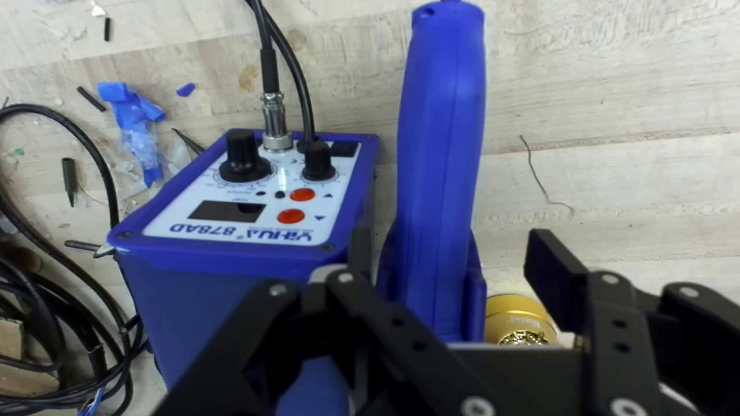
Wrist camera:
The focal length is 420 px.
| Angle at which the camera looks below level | 60° |
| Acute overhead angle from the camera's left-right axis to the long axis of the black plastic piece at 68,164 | 77° |
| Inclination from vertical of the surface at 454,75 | 56° |
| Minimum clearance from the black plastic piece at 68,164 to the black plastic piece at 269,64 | 177 mm |
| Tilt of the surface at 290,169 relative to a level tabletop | 90° |
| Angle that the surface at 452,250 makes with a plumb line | 68° |
